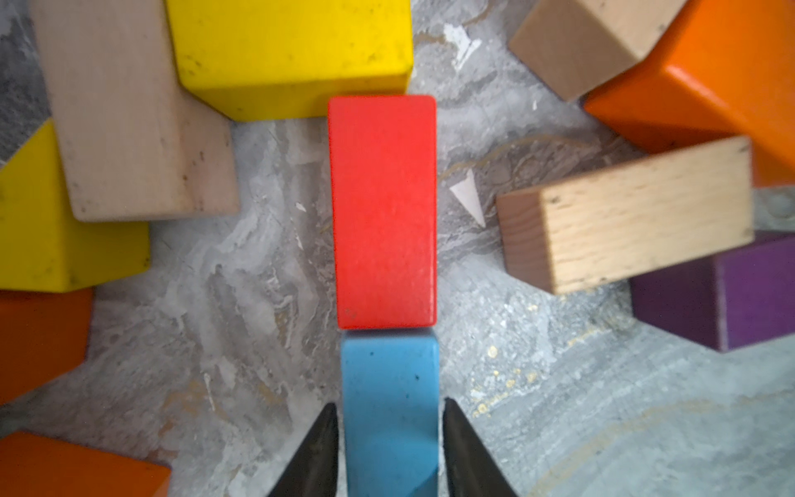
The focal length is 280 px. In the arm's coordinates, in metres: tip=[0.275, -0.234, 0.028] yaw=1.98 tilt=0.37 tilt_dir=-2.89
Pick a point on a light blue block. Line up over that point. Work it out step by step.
Light blue block: at (389, 370)
Where the gripper would land: (390, 411)
Gap right in the picture ≈ -0.001 m
Gap up in the picture ≈ 0.021 m
Picture right, in the arm's axes = (cos(yaw), sin(yaw)) = (cos(1.98), sin(1.98)) = (-0.398, 0.917)
Picture up, in the arm's axes = (-sin(yaw), cos(yaw)) = (-0.917, -0.398)
Move = gap right × picture right + gap up × picture up = -0.001 × (-0.398, 0.917) + 0.021 × (-0.917, -0.398) = (-0.019, -0.009) m
Target = tip + move = (0.275, -0.234) + (-0.019, -0.009) = (0.256, -0.243) m
Length of the move = √((-0.019)² + (-0.009)²) = 0.021 m
Lined up before the move (within 0.02 m)? 0.021 ≥ 0.02, so no
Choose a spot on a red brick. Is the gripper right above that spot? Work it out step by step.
Red brick: at (382, 211)
Where the gripper would land: (390, 411)
Gap right in the picture ≈ -0.002 m
Gap up in the picture ≈ 0.062 m
Picture right, in the arm's axes = (cos(yaw), sin(yaw)) = (cos(1.98), sin(1.98)) = (-0.398, 0.917)
Picture up, in the arm's axes = (-sin(yaw), cos(yaw)) = (-0.917, -0.398)
Move = gap right × picture right + gap up × picture up = -0.002 × (-0.398, 0.917) + 0.062 × (-0.917, -0.398) = (-0.056, -0.027) m
Target = tip + move = (0.275, -0.234) + (-0.056, -0.027) = (0.219, -0.261) m
Length of the move = √((-0.056)² + (-0.027)²) = 0.062 m
Lined up (within 0.02 m)? 0.062 ≥ 0.02, so no
